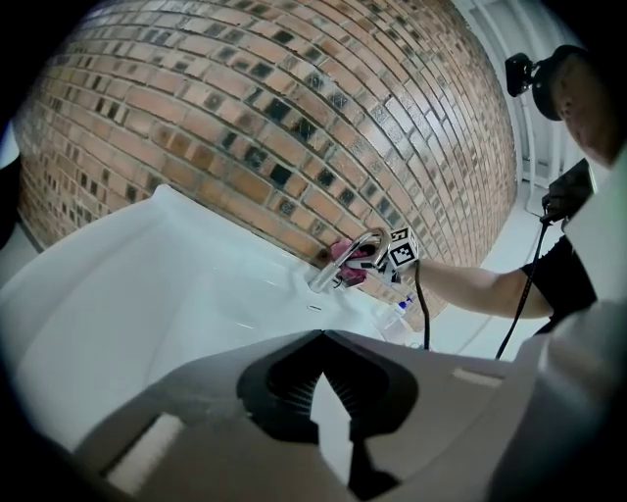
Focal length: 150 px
### Estimate depth: pixel <251, 284>. Use inches. Tell me briefly.
12.6 inches or so.

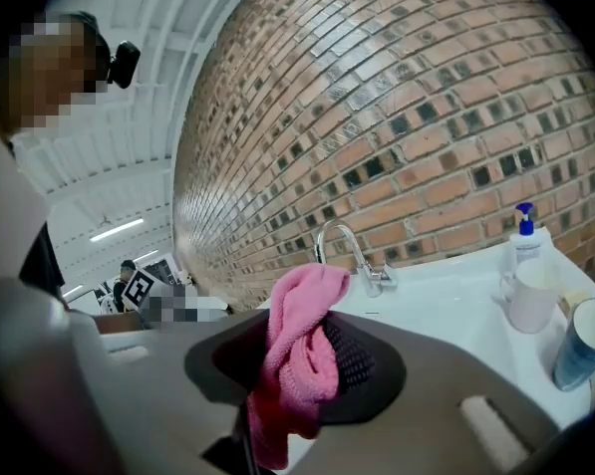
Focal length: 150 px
### Estimate depth: pixel <237, 214>. Use inches. Tell me briefly.
33.6 inches or so.

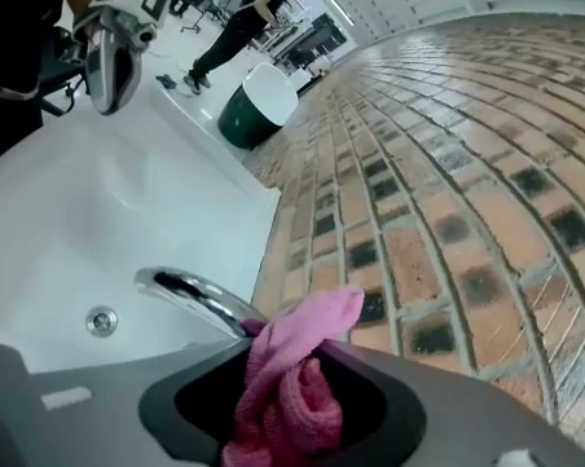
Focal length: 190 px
### Estimate depth: pixel <170, 311>. Use inches. Tell me briefly.
11.7 inches or so.

